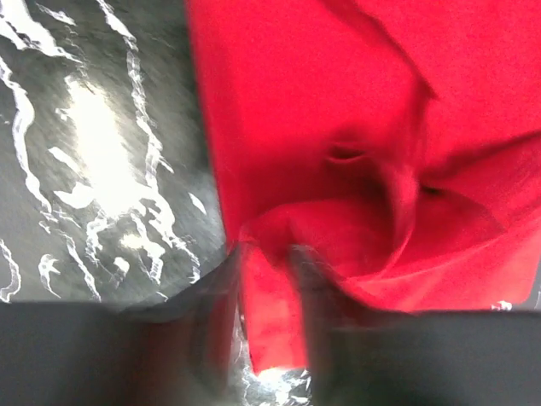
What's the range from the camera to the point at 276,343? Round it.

22 centimeters

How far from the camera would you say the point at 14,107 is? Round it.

15 centimeters

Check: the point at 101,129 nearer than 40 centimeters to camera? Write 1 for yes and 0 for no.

1

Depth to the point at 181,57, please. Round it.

15 centimeters

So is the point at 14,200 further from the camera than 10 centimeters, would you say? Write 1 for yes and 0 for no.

1

